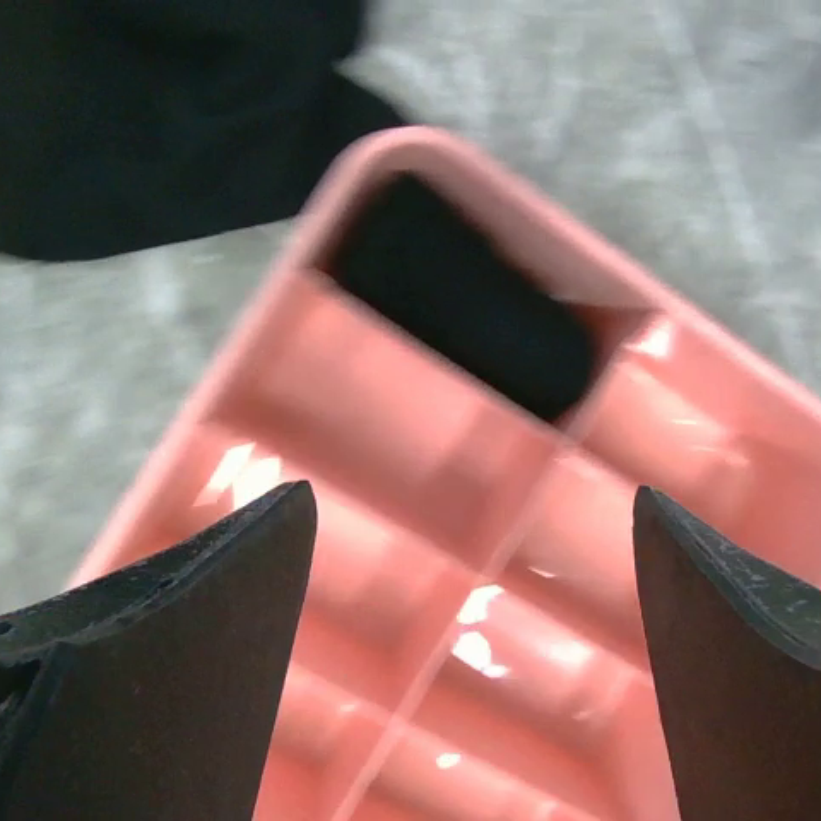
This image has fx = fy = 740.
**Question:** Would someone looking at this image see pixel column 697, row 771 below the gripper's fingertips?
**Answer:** Yep.

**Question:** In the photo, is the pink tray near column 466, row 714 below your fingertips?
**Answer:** Yep.

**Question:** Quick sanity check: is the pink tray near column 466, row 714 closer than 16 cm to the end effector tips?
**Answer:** Nope.

